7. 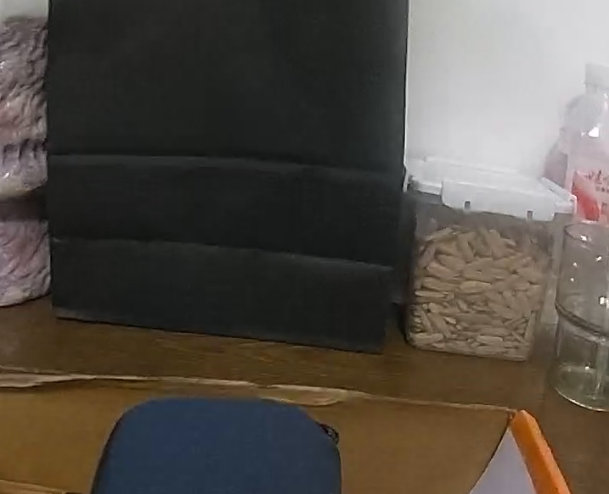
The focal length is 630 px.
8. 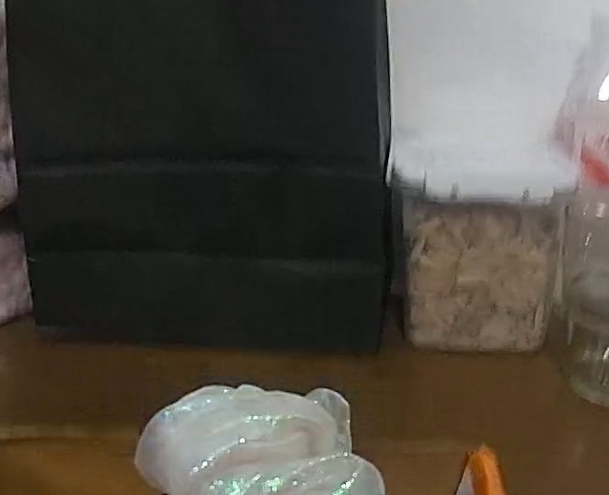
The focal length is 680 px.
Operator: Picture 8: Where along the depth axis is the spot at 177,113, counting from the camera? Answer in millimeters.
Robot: Roughly 421 millimetres from the viewpoint.
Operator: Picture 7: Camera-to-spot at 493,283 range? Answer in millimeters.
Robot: That's 426 millimetres.
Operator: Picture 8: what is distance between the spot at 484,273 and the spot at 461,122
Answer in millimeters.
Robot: ~133 millimetres
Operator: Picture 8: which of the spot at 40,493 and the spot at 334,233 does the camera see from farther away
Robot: The spot at 334,233 is more distant.
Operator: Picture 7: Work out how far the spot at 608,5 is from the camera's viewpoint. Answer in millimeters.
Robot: Approximately 457 millimetres.
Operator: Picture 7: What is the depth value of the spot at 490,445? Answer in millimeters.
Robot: 238 millimetres from the camera.
